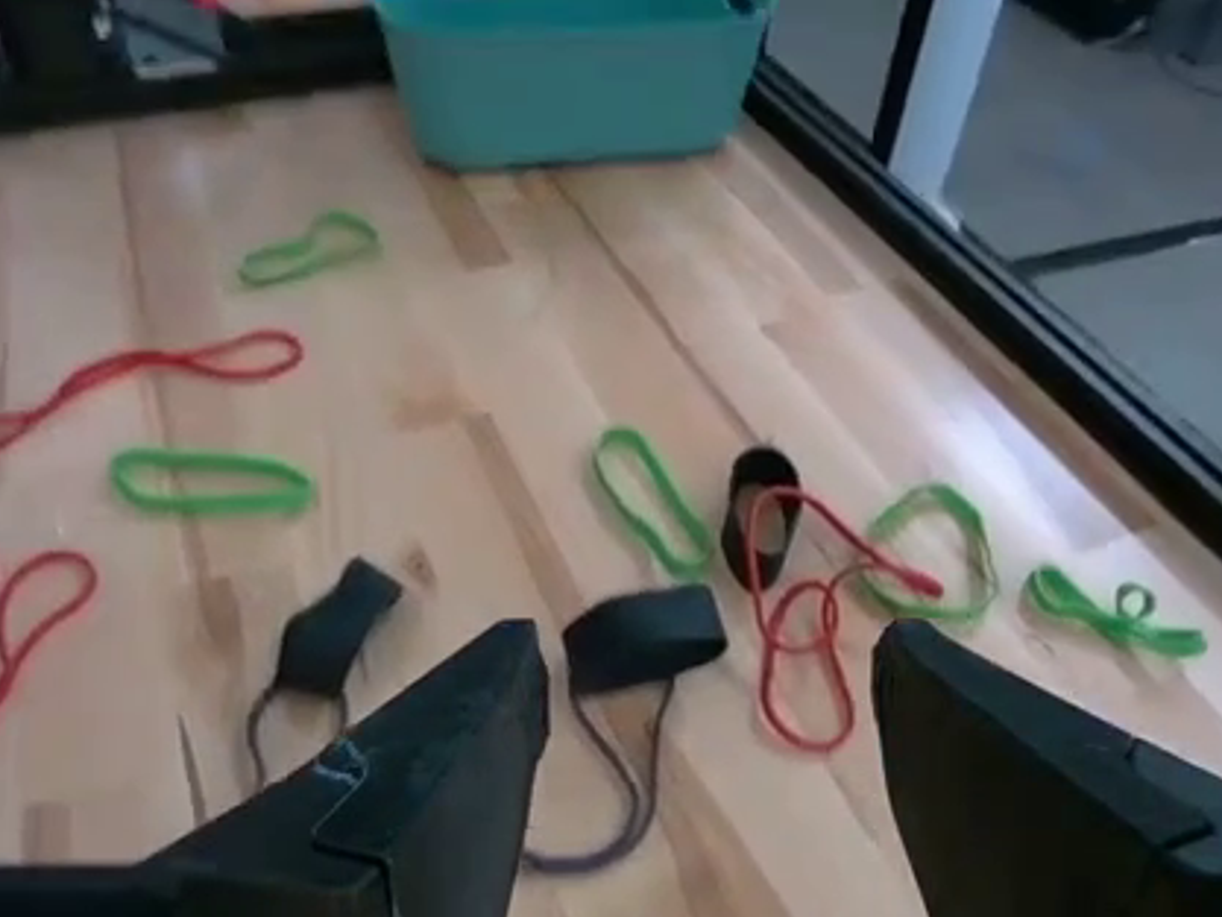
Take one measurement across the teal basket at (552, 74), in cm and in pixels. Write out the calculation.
True span ≈ 17.9 cm
Edges: (397, 77), (748, 77)
Apparent span = 748 - 397 = 351 px
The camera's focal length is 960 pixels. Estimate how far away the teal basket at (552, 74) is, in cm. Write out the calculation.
Distance from the camera = focal length · true span / apparent span = 960 · 17.9 / 351 = 49.0 cm
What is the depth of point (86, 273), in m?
0.43
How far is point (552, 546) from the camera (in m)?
0.34
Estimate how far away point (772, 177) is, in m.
0.52
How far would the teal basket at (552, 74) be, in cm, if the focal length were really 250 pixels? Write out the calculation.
Distance from the camera = focal length · true span / apparent span = 250 · 17.9 / 351 = 12.7 cm
